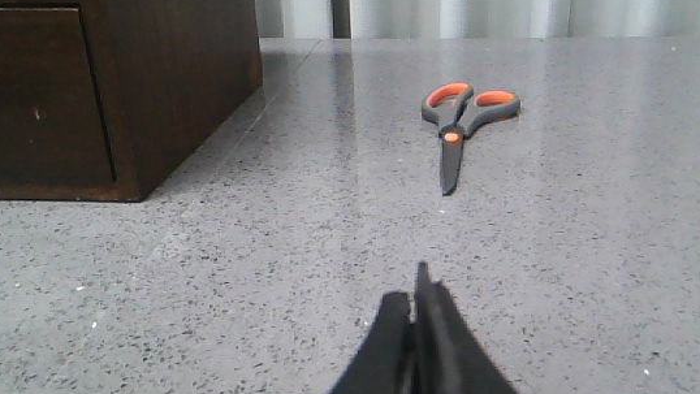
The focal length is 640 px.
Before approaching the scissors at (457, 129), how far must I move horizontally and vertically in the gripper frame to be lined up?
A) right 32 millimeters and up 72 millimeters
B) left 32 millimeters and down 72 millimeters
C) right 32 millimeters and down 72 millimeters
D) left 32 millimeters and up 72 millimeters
C)

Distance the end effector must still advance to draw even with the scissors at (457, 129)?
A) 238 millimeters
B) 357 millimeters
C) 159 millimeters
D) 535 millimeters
B)

